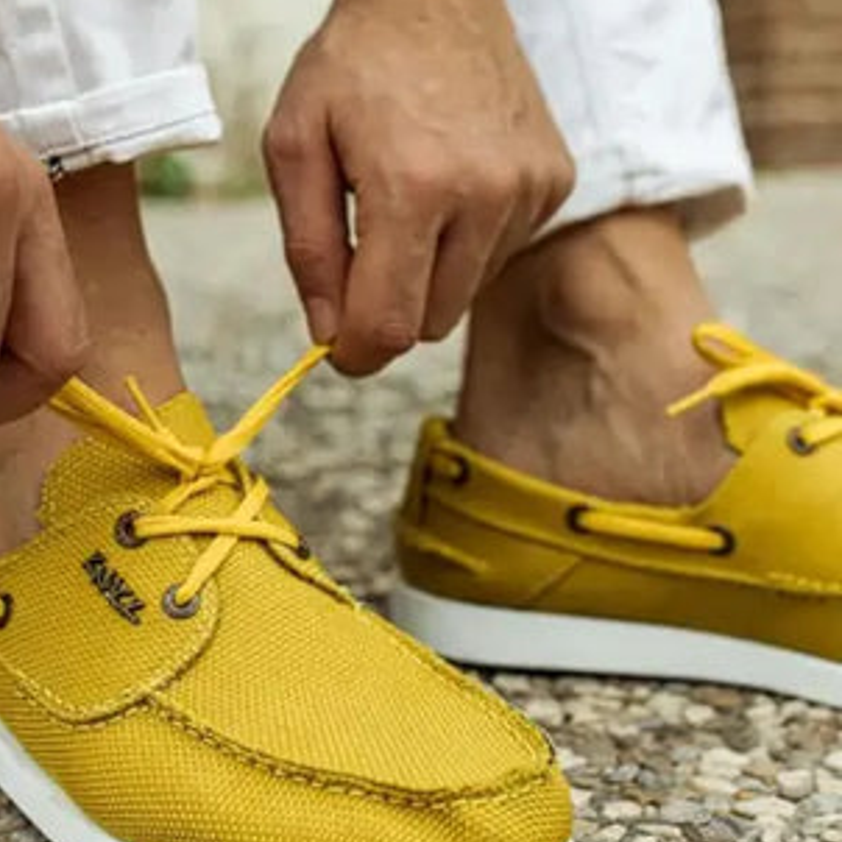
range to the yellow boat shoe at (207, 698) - 93 centimeters.
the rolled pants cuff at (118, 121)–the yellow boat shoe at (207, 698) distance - 19 centimeters.
